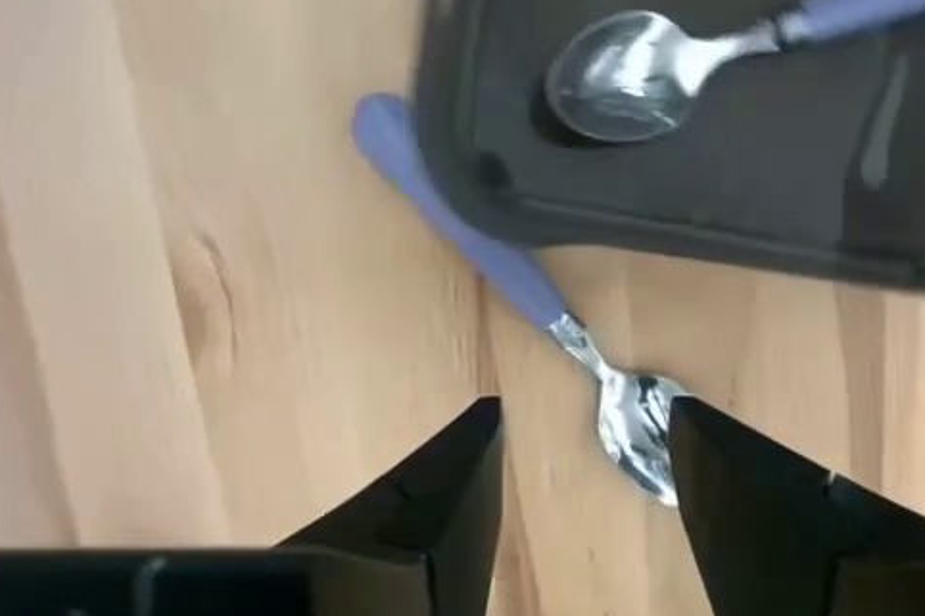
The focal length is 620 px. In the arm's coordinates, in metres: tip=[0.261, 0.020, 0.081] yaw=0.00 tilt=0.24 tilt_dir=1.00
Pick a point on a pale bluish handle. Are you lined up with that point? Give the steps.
Pale bluish handle: at (501, 279)
Where the gripper would land: (535, 326)
Gap right in the picture ~ -0.010 m
Gap up in the picture ~ 0.015 m
Picture right, in the arm's axes = (cos(yaw), sin(yaw)) = (cos(0.00), sin(0.00)) = (1.000, 0.000)
Picture up, in the arm's axes = (-sin(yaw), cos(yaw)) = (0.000, 1.000)
Move = gap right * picture right + gap up * picture up = -0.010 * (1.000, 0.000) + 0.015 * (0.000, 1.000) = (-0.010, 0.015) m
Target = tip + move = (0.261, 0.020) + (-0.010, 0.015) = (0.251, 0.035) m
Length of the move = sqrt((-0.010)**2 + 0.015**2) = 0.018 m
Lined up (within 0.02 m)? 0.018 < 0.02, so yes
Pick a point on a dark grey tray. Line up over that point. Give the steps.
Dark grey tray: at (734, 175)
Where the gripper would land: (535, 326)
Gap right in the picture ~ 0.065 m
Gap up in the picture ~ 0.047 m
Picture right, in the arm's axes = (cos(yaw), sin(yaw)) = (cos(0.00), sin(0.00)) = (1.000, 0.000)
Picture up, in the arm's axes = (-sin(yaw), cos(yaw)) = (0.000, 1.000)
Move = gap right * picture right + gap up * picture up = 0.065 * (1.000, 0.000) + 0.047 * (0.000, 1.000) = (0.065, 0.047) m
Target = tip + move = (0.261, 0.020) + (0.065, 0.047) = (0.326, 0.067) m
Length of the move = sqrt(0.065**2 + 0.047**2) = 0.080 m
Lined up before moving (within 0.02 m)? 0.080 >= 0.02, so no
